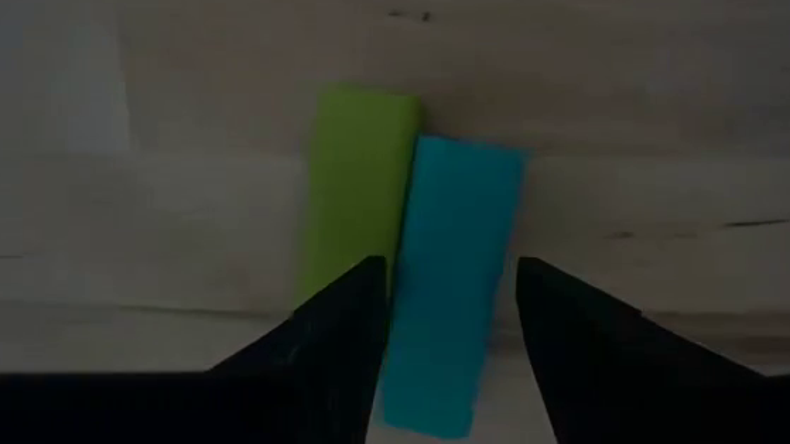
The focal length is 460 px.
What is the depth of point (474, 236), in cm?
10.7
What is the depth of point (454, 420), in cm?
11.6
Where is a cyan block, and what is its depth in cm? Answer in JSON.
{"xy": [447, 275], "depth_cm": 10.9}
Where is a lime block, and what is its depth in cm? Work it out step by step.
Location: (351, 197)
Edges: (308, 192), (402, 208)
Span in the image = √((402 − 308)² + (208 − 192)²) = 95 px
Real span ≈ 2.4 cm
Distance = focal length × real span ÷ span in the image = 460 × 2.4 ÷ 95 = 11.6 cm
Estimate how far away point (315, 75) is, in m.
0.120
